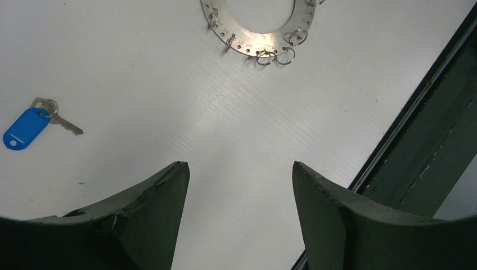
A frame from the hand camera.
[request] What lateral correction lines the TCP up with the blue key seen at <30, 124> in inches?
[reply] 8.2 left
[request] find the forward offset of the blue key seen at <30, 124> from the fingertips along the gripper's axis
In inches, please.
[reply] 3.2
